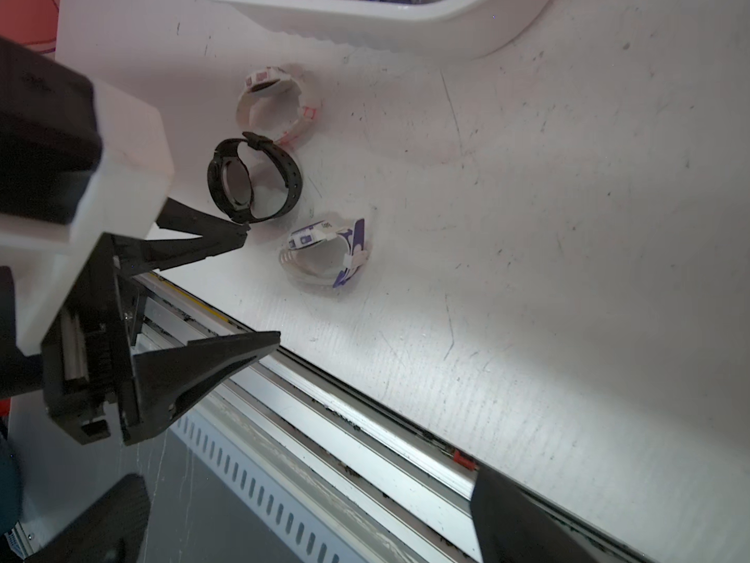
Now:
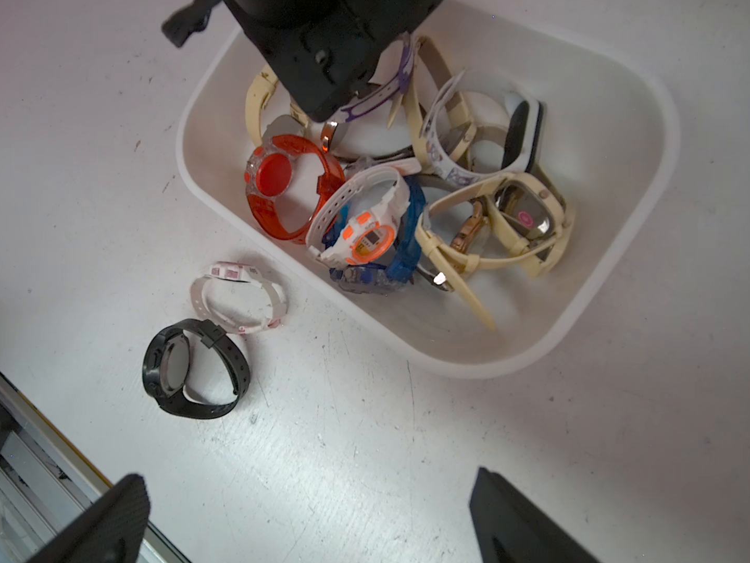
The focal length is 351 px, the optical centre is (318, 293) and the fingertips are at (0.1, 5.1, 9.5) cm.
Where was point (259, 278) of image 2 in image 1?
[288, 75]
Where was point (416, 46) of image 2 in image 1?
out of view
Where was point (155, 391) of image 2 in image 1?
[225, 206]
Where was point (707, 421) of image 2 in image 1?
out of view
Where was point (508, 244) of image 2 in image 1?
out of view
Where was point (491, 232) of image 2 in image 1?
out of view
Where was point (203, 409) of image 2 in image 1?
[267, 218]
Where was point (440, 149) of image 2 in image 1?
out of view
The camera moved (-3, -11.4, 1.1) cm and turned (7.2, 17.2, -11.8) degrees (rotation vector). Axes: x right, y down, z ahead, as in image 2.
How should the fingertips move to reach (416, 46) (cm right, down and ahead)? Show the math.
Match in image 1: out of view, so can't triangulate
Depth by eye ≈ 21.4 cm
Right of the camera ≈ 6.0 cm
Down from the camera ≈ -14.1 cm
From the fingertips = (right, down, depth) - fingertips = (6.0, -14.1, 21.4) - (0.1, 5.1, 9.5) = (5.9, -19.2, 11.9) cm
Is that point where the fingertips would close? no
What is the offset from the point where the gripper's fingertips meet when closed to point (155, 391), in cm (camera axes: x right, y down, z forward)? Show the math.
Match in image 1: (225, 206)
Lens distortion: small
Corrected for the turn = (225, 206) rotated by (-7.2, -17.2, 11.8) degrees = (122, 213)
Disparity in y = 213 - 391 = -178 px
Pixels from centre = 213 - 293 = -80 px
Depth = (focal length · move down - pixels from centre · move ahead) / disparity = (351 · (-11.4) - (-80) · 1.1) / (-178) = (-4001.4 - (-88)) / (-178) = -3913.4 / (-178) = 22.0 cm
Right of the camera ≈ -10.2 cm
Down from the camera ≈ 5.7 cm
From the fingertips = (right, down, depth) - fingertips = (-10.2, 5.7, 22.0) - (0.1, 5.1, 9.5) = (-10.3, 0.6, 12.5) cm
Is that point where the fingertips would close? no
